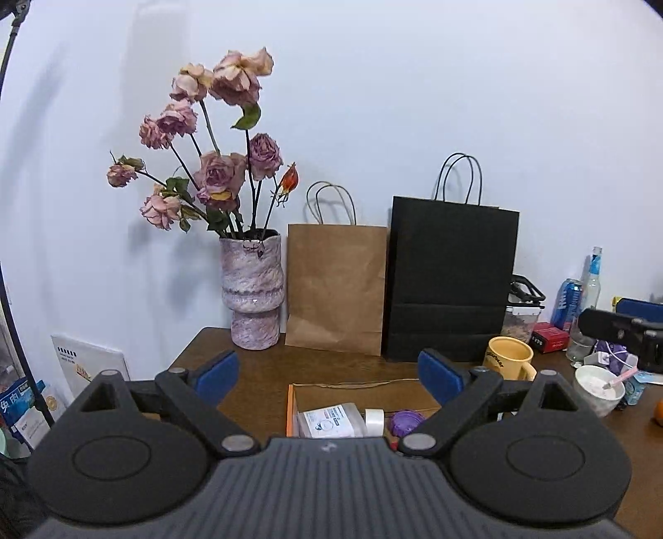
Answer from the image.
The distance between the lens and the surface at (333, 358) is 62.3 centimetres.
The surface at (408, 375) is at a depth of 57.2 centimetres.
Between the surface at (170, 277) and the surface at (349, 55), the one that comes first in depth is the surface at (349, 55).
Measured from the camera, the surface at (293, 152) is 61.7 centimetres away.
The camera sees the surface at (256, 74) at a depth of 31.8 centimetres.
